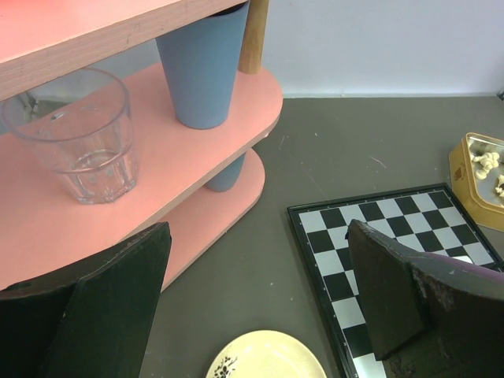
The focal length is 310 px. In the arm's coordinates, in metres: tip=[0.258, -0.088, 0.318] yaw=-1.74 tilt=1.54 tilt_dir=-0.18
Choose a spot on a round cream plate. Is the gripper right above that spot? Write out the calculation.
Round cream plate: pixel (260, 353)
Spot straight below the gripper: (232, 349)
Offset right in the picture: about 0.035 m
Offset up in the picture: about -0.003 m
Picture right, in the arm's axes = (cos(yaw), sin(yaw)) = (cos(-1.74), sin(-1.74)) = (-0.168, -0.986)
Picture up, in the arm's axes = (-sin(yaw), cos(yaw)) = (0.986, -0.168)
Move = offset right * picture right + offset up * picture up = 0.035 * (-0.168, -0.986) + (-0.003) * (0.986, -0.168) = (-0.009, -0.034) m
New position = tip + move = (0.258, -0.088) + (-0.009, -0.034) = (0.249, -0.122) m
Length of the move = sqrt((-0.009)^2 + (-0.034)^2) = 0.035 m
Lined up (within 0.02 m)? 0.035 >= 0.02, so no
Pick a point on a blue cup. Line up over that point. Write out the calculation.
Blue cup: pixel (198, 53)
Spot straight below the gripper: (232, 349)
Offset right in the picture: about -0.050 m
Offset up in the picture: about 0.171 m
Picture right, in the arm's axes = (cos(yaw), sin(yaw)) = (cos(-1.74), sin(-1.74)) = (-0.168, -0.986)
Picture up, in the arm's axes = (-sin(yaw), cos(yaw)) = (0.986, -0.168)
Move = offset right * picture right + offset up * picture up = -0.050 * (-0.168, -0.986) + 0.171 * (0.986, -0.168) = (0.177, 0.021) m
New position = tip + move = (0.258, -0.088) + (0.177, 0.021) = (0.435, -0.067) m
Length of the move = sqrt(0.177^2 + 0.021^2) = 0.178 m
Lined up before the move (within 0.02 m)? 0.178 >= 0.02, so no
